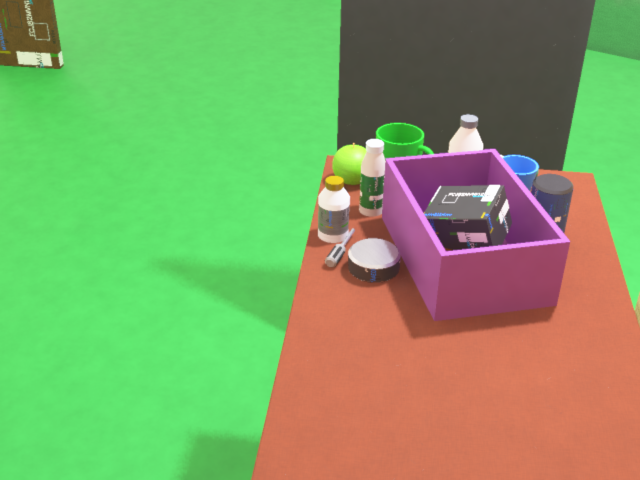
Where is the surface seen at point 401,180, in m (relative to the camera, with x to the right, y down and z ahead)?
(0.134, -0.098, 1.420)

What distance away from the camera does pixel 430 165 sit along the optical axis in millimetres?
1498

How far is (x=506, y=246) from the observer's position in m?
1.262

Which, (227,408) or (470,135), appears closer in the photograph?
(470,135)

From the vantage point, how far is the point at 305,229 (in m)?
3.051

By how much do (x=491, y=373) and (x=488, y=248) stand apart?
0.595ft

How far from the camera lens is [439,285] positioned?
1.269 m

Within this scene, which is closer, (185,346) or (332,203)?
(332,203)

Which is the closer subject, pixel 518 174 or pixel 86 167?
pixel 518 174

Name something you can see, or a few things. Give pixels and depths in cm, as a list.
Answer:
- can (374, 260): 137.6 cm
- screwdriver (337, 252): 141.8 cm

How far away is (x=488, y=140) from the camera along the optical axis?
6.760 ft

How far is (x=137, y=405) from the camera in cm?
231.5

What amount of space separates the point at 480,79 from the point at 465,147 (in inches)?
20.52

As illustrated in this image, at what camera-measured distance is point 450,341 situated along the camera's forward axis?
126.7 centimetres

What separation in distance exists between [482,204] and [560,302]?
198 mm

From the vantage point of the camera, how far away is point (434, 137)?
81.60 inches

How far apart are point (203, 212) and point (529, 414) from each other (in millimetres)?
2138

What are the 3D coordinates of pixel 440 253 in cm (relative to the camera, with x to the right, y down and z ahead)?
(17.4, 2.0, 124.5)
